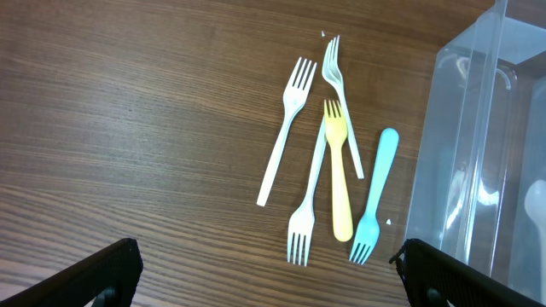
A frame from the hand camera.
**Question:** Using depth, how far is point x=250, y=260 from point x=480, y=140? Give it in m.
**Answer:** 0.25

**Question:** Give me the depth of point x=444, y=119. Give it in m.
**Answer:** 0.32

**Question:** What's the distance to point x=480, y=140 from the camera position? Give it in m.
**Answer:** 0.24

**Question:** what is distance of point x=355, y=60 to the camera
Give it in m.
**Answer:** 0.33

